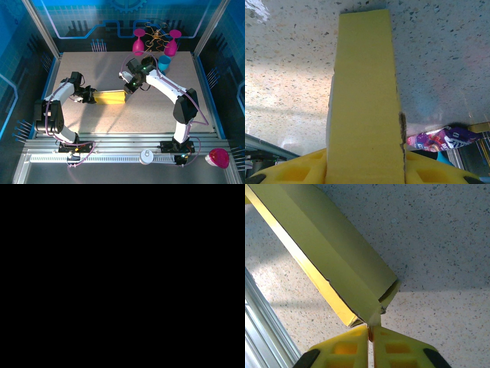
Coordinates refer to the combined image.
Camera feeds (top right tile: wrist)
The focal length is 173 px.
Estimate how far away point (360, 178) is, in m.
0.065
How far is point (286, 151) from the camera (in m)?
0.511
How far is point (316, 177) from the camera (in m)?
0.062
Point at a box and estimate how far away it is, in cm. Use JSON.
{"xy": [363, 76], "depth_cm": 8.3}
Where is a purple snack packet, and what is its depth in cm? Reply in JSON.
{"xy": [436, 139], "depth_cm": 43.7}
